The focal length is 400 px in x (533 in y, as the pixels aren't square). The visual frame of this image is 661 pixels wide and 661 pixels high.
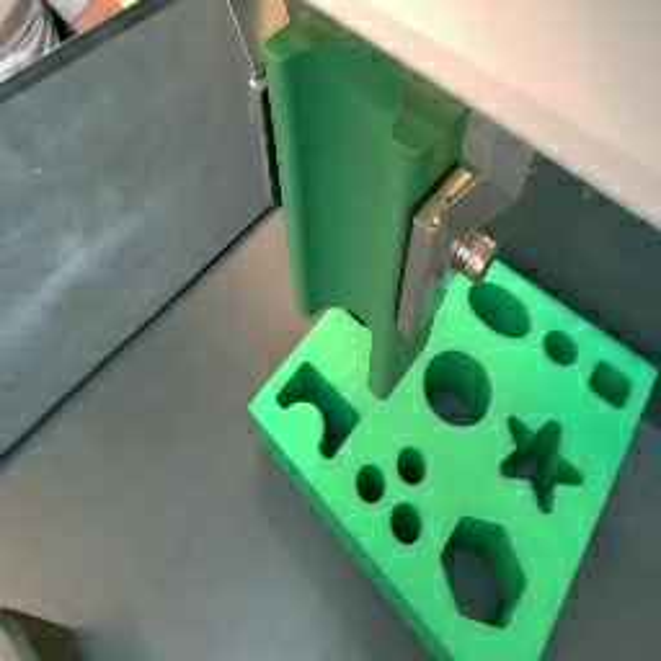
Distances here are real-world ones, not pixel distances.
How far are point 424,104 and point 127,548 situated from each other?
0.341 meters

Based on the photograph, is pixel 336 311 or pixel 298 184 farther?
pixel 336 311

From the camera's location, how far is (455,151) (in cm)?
10.9

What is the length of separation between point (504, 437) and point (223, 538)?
227 millimetres

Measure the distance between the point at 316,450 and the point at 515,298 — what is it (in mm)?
202

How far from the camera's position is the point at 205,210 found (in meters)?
0.462

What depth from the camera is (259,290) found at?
0.442 meters

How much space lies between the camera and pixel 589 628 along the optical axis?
0.916 feet

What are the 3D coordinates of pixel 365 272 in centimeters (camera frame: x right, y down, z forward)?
(1.6, -1.6, 15.1)

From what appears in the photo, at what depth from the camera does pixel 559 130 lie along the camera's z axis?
0.066 m

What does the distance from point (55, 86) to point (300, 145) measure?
0.404 m

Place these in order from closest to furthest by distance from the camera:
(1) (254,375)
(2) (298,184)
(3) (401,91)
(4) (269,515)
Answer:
(3) (401,91) < (2) (298,184) < (4) (269,515) < (1) (254,375)

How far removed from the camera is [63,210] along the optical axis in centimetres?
40.1

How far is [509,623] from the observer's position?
0.794 feet

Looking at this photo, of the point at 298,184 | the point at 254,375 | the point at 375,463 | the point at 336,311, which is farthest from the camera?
the point at 254,375

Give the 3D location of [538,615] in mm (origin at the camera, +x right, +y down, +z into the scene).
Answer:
(131, 130, 243)

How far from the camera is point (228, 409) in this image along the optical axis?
37.9cm

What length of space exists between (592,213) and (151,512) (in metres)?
0.405

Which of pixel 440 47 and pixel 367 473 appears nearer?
pixel 440 47

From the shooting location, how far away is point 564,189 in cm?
32.5

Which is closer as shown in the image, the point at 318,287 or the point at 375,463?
the point at 318,287

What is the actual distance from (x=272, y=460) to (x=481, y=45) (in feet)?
1.043

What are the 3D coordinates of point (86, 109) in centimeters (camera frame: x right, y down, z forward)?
(-24.7, -17.3, 41.6)
